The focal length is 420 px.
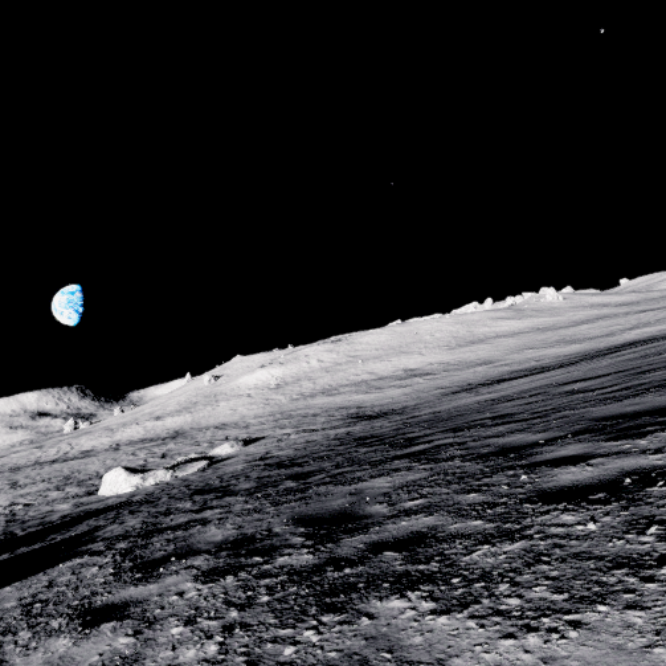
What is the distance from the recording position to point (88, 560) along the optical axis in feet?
18.3

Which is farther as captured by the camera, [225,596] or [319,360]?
[319,360]

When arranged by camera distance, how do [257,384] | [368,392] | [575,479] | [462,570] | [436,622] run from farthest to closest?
[257,384] > [368,392] > [575,479] > [462,570] > [436,622]

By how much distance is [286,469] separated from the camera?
397 inches

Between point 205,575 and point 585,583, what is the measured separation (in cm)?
290

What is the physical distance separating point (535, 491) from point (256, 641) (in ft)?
7.65

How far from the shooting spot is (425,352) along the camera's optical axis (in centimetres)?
6015

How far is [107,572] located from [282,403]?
154 feet

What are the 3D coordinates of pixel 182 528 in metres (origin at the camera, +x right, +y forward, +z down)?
(-2.11, 5.95, 2.78)

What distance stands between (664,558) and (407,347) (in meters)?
66.4

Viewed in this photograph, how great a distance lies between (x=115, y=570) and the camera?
4593 mm

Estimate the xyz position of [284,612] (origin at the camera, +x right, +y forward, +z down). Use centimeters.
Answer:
(-28, 241, 163)

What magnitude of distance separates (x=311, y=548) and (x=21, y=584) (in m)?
4.27

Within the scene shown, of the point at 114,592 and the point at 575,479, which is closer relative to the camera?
the point at 575,479

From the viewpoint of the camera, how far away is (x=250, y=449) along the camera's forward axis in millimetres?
24395

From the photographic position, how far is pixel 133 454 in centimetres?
3688

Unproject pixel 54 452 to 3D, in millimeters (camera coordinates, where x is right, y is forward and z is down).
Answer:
(-37954, 59128, 16661)

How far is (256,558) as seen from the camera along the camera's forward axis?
142 inches

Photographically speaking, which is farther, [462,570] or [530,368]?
[530,368]

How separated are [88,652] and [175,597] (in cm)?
63

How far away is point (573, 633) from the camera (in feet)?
5.07

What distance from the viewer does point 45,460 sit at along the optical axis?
171 feet

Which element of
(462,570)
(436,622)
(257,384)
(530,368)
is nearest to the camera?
(436,622)
